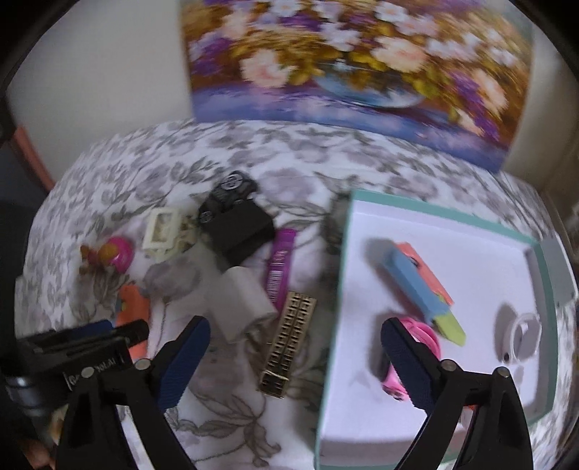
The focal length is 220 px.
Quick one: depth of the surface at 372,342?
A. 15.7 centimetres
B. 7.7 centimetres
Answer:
A.
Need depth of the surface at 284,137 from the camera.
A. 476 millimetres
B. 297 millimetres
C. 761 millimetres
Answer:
B.
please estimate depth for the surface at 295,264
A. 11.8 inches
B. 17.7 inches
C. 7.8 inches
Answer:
C.
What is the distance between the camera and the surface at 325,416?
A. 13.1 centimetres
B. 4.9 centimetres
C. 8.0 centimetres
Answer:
A.
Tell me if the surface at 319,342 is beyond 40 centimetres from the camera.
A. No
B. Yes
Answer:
A.
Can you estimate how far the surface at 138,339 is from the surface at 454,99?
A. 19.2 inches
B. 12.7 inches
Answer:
A.
